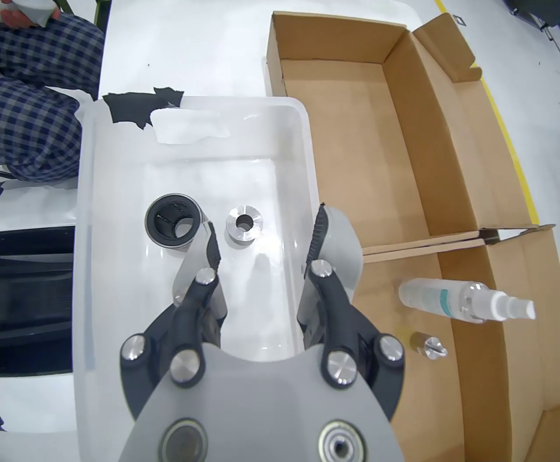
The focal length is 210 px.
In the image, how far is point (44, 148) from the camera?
0.353m

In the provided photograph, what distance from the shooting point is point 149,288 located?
0.790 feet

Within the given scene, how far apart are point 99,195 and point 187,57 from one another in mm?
262

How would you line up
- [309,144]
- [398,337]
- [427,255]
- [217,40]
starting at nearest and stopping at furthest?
1. [309,144]
2. [398,337]
3. [427,255]
4. [217,40]

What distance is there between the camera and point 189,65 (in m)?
0.304

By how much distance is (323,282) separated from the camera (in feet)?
0.271

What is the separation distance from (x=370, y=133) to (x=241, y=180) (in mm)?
213

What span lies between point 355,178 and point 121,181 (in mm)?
310

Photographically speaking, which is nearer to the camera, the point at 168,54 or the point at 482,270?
the point at 482,270

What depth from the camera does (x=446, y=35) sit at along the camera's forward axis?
297 millimetres

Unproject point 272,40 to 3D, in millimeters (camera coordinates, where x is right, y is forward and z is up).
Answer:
(3, 260, 235)

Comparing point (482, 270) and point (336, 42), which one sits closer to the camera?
point (482, 270)

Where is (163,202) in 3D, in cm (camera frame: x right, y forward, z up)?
(-10.0, 19.4, 1.9)

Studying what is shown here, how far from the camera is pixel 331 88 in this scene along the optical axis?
32.2 centimetres

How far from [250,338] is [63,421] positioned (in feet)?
1.672

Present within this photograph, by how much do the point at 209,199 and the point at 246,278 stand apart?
0.363ft

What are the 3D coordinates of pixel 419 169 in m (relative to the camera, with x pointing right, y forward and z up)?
(0.224, 0.302, 0.080)

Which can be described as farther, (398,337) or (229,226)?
(398,337)

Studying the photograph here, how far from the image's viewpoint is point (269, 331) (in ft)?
0.819

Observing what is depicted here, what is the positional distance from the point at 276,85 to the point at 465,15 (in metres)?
2.667

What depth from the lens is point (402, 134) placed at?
1.060 feet

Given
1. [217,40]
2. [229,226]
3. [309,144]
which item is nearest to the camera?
[309,144]

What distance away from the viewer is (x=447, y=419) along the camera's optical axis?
0.823ft
